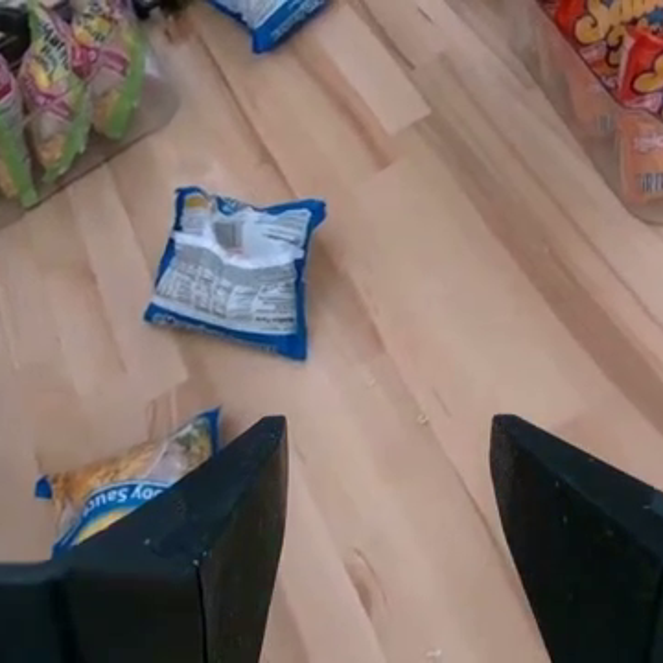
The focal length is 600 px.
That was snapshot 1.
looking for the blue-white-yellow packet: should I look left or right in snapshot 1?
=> Left.
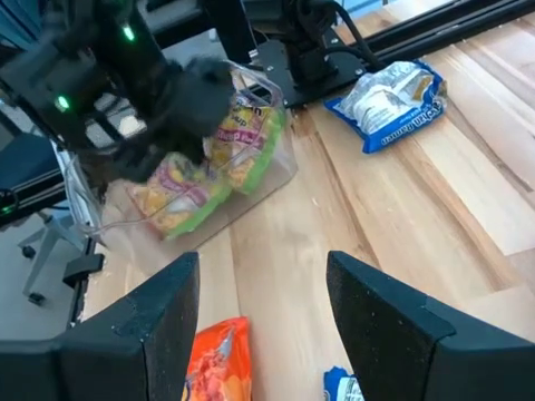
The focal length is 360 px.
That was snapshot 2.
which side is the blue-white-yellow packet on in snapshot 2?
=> Right.
